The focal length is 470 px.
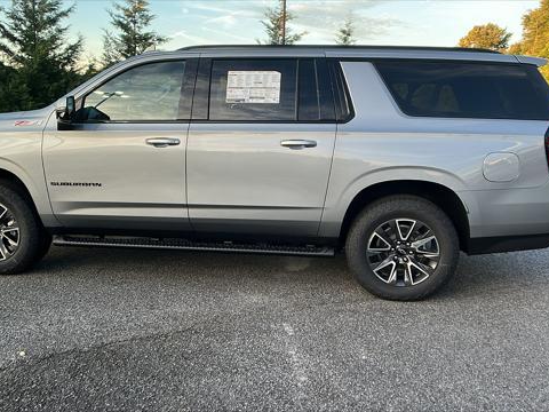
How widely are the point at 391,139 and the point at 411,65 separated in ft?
2.08

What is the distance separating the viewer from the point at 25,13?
44.8ft

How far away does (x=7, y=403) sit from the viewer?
2.35 meters

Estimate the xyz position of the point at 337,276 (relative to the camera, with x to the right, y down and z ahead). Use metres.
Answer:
(0.58, 0.64, 4.33)

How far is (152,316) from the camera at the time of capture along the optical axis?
338 cm

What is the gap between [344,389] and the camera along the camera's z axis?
2.58 m

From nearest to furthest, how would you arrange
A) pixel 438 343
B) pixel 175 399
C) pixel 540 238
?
pixel 175 399, pixel 438 343, pixel 540 238

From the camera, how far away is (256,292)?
389 centimetres

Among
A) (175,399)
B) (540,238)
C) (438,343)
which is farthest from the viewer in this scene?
(540,238)

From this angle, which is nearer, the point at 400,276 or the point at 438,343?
the point at 438,343

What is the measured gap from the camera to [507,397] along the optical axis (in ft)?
8.44

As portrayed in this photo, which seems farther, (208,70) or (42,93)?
(42,93)

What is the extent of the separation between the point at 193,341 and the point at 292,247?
1.20 metres

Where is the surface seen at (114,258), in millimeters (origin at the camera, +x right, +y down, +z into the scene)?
(-1589, 518, 4626)

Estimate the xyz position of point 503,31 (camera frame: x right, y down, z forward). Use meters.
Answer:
(29.98, -22.85, 63.24)

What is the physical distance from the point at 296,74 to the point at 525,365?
253 cm

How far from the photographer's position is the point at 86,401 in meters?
2.39

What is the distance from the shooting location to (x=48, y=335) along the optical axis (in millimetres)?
3034

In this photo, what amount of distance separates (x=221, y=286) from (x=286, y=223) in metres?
0.80

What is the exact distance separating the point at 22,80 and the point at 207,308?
41.4 feet

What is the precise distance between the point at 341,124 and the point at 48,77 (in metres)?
13.0

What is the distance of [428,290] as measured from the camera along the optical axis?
12.3 feet

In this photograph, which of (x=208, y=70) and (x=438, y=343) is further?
(x=208, y=70)
